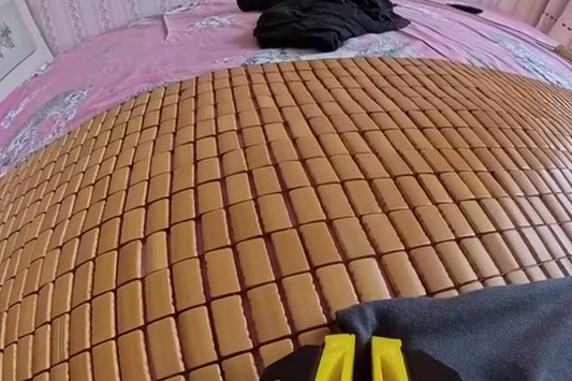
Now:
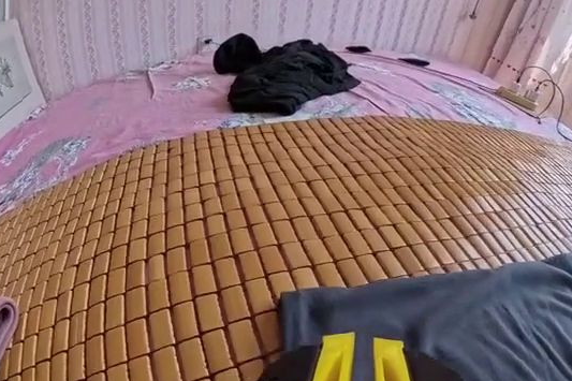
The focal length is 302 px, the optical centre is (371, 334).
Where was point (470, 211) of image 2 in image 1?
[559, 189]
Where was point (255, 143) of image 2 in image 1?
[290, 81]
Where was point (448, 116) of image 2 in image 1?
[513, 69]
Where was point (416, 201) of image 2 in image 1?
[500, 168]
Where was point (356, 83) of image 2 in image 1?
[406, 23]
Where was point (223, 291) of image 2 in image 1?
[250, 292]
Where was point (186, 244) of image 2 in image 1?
[197, 216]
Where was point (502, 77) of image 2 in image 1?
[558, 36]
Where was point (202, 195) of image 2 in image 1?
[220, 147]
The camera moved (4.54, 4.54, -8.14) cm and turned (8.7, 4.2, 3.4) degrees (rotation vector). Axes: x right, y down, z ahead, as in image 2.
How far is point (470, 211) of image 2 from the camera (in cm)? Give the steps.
Same point in image 1: (559, 189)
Lens distortion: too large to triangulate
Estimated depth ≈ 41.3 cm
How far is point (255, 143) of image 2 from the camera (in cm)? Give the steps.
Same point in image 1: (290, 81)
Lens distortion: too large to triangulate
Estimated depth ≈ 42.3 cm
